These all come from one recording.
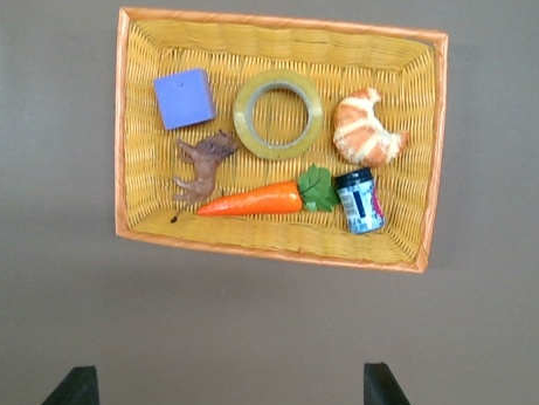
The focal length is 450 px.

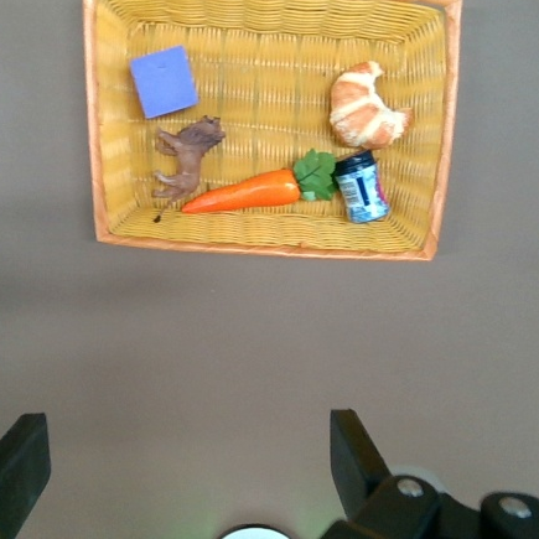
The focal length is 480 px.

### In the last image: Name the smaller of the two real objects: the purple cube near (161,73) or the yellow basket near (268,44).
the purple cube

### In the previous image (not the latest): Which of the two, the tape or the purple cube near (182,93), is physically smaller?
the purple cube

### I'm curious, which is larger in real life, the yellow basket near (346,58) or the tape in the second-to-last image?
the yellow basket

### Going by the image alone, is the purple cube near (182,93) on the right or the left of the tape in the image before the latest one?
left

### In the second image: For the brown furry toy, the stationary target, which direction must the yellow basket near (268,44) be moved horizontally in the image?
left

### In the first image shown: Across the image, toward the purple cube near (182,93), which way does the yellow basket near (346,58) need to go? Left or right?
left

